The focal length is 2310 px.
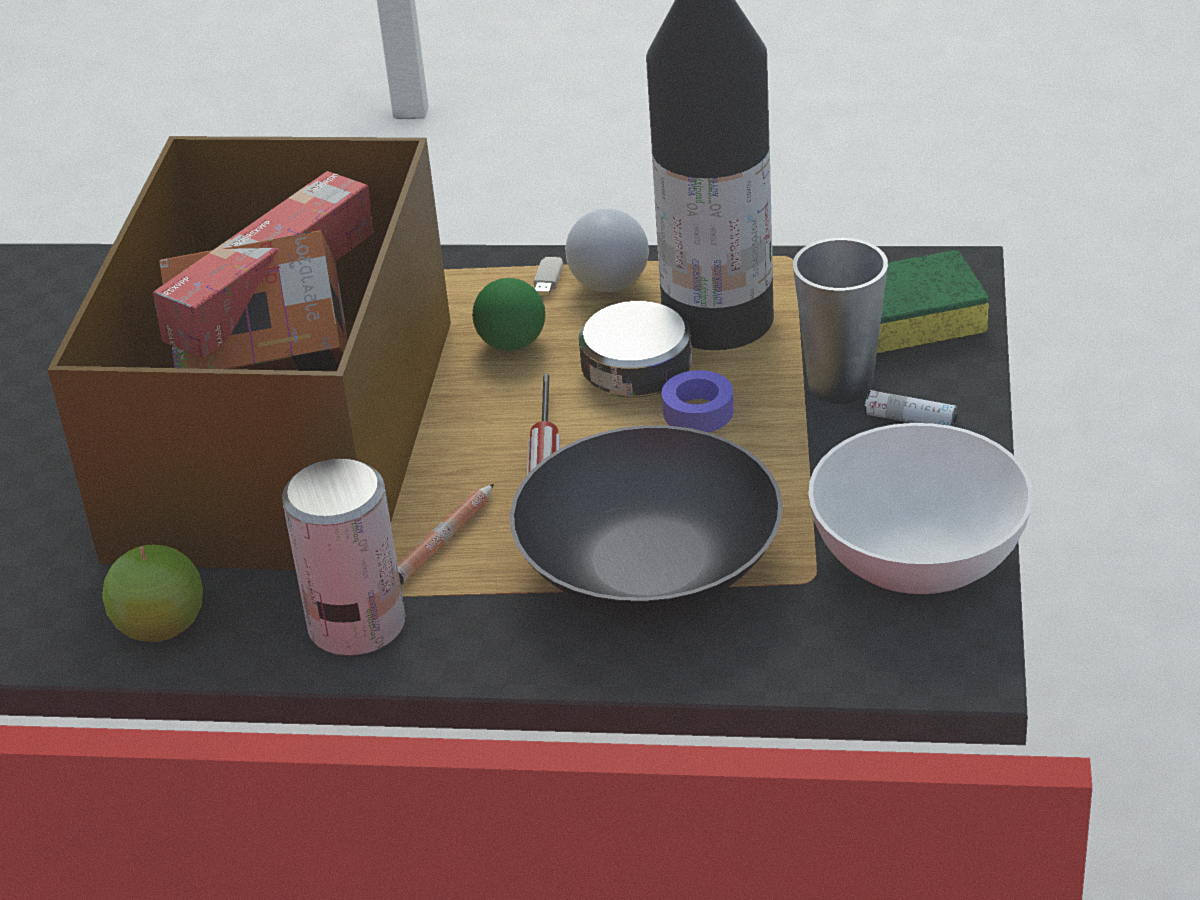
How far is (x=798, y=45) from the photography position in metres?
3.393

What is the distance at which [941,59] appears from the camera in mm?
3332

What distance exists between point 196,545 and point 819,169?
5.504ft

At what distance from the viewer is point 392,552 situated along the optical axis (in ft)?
4.965

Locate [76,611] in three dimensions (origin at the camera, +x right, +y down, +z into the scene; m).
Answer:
(-0.361, 0.111, 1.594)

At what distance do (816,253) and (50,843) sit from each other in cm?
74.8

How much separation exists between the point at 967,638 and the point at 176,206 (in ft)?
2.268

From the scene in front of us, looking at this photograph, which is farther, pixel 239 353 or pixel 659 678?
pixel 239 353

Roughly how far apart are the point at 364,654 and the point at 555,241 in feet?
5.069

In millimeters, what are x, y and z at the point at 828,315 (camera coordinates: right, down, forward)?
(165, -97, 1663)

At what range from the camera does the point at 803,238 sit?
2989mm

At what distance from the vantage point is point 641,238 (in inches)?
71.82

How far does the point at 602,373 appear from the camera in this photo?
1733mm

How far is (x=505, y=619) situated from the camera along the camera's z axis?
155.8 cm

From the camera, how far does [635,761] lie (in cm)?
113.8

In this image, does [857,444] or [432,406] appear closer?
[857,444]

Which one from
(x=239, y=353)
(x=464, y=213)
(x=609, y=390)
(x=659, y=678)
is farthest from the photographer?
(x=464, y=213)
